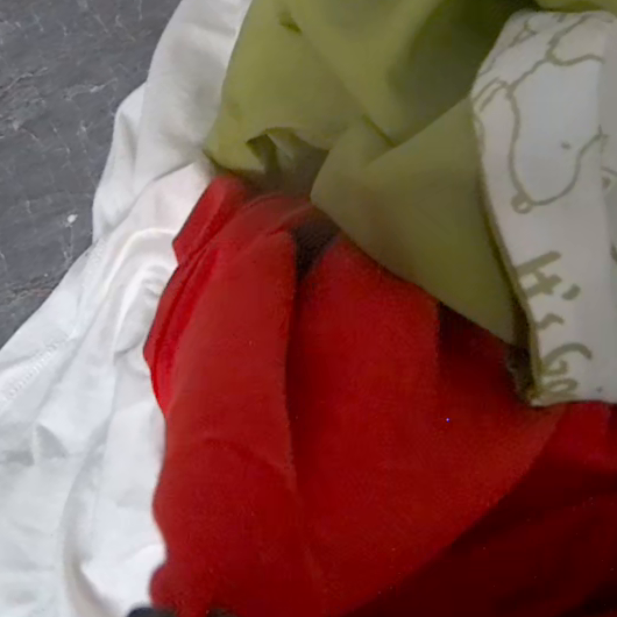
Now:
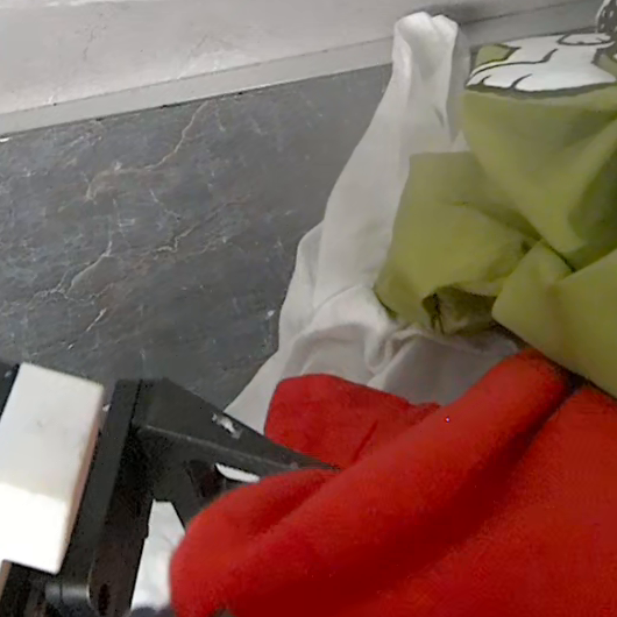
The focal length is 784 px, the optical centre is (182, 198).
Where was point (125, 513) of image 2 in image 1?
moved
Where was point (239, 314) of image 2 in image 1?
[32, 221]
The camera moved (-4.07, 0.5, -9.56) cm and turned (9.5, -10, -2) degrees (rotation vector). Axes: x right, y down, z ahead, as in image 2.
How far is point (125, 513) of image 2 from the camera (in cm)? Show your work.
Same point in image 1: it moved, so can't triangulate
Depth by eye ≈ 19.1 cm
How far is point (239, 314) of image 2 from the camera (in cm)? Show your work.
Same point in image 1: (32, 221)
Lens distortion: small, but non-square pixels can throw off triangulation
Depth by eye ≈ 47.0 cm
